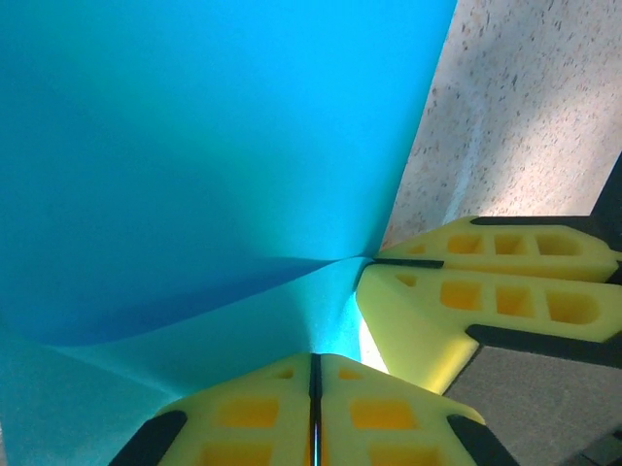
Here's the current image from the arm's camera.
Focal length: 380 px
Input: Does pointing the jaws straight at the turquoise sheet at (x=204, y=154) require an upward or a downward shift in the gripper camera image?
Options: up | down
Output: up
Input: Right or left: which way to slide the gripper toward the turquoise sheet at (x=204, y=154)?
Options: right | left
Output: left
